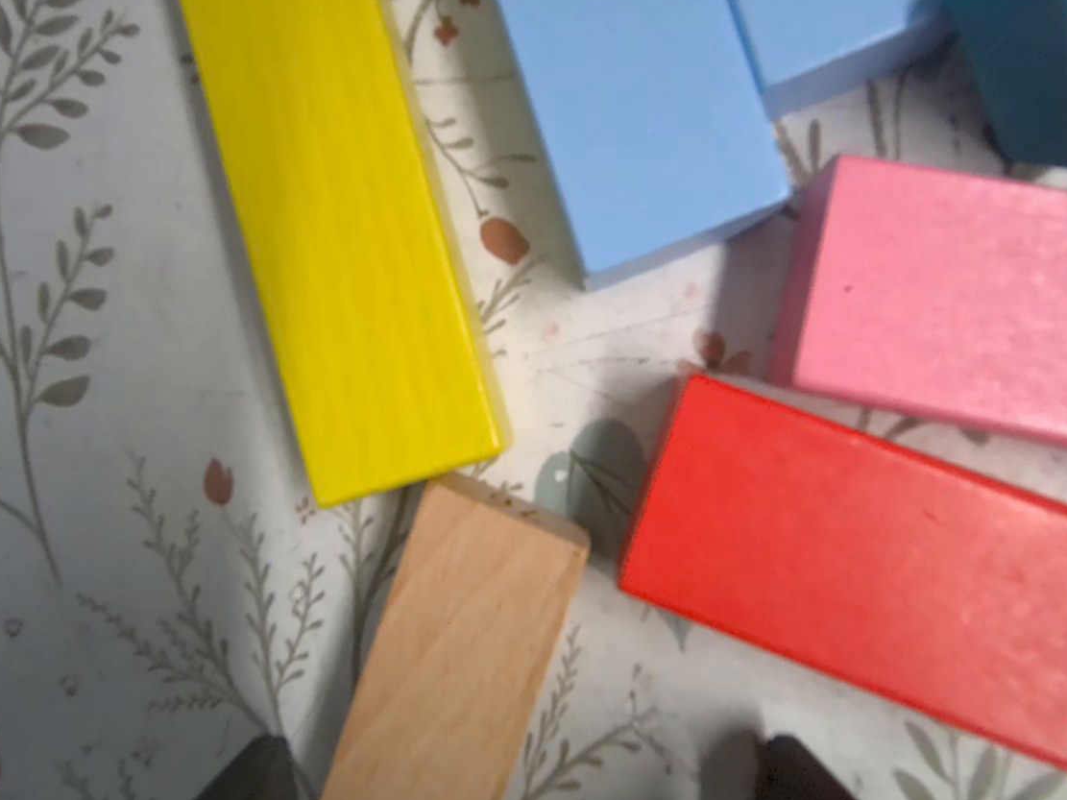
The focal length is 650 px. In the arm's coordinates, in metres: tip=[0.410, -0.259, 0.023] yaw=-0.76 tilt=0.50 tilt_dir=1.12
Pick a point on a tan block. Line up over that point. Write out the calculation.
Tan block: at (441, 718)
Going straight down, the gripper lands at: (523, 760)
Offset right in the image ≈ -0.010 m
Offset up in the image ≈ 0.008 m
Image right, in the arm's axes = (cos(yaw), sin(yaw)) = (cos(-0.76), sin(-0.76)) = (0.725, -0.689)
Image up, in the arm's axes = (-sin(yaw), cos(yaw)) = (0.689, 0.725)
Move = offset right × image right + offset up × image up = -0.010 × (0.725, -0.689) + 0.008 × (0.689, 0.725) = (-0.002, 0.013) m
Target = tip + move = (0.410, -0.259) + (-0.002, 0.013) = (0.408, -0.246) m
Length of the move = √((-0.002)² + 0.013²) = 0.013 m
Lined up to begin with (within 0.02 m)? 0.013 < 0.02, so yes
